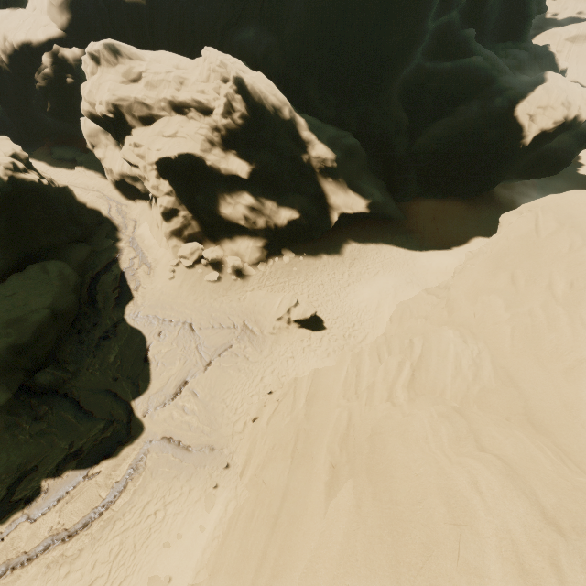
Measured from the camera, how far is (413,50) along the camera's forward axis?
2848 cm

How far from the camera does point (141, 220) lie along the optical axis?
25359 millimetres

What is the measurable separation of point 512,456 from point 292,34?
34.4 meters

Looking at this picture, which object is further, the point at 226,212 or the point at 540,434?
the point at 226,212

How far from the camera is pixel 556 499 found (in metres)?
4.70

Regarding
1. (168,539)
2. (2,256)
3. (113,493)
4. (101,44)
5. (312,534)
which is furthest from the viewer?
(101,44)

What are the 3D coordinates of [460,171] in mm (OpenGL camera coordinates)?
(17207, 12493, -30172)

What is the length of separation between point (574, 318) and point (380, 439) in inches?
328

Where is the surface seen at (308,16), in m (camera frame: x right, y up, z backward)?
(1.33, 24.47, -25.89)

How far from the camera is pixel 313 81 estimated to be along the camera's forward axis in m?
28.3

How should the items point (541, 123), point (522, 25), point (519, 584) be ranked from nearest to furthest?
point (519, 584) → point (541, 123) → point (522, 25)

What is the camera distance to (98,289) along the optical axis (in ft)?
62.0

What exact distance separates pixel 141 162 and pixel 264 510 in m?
21.4

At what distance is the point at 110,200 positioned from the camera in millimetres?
27391

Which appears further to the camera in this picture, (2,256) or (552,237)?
(2,256)

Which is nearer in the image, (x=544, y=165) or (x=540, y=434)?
(x=540, y=434)

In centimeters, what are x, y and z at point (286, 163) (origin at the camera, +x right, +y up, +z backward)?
(-55, 1041, -2353)

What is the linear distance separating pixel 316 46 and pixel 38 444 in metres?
34.9

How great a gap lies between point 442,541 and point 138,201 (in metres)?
30.4

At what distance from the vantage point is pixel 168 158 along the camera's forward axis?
19578 mm

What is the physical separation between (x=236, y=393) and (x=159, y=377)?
13.5ft

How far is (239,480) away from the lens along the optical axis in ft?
40.9

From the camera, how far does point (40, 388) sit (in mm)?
14008
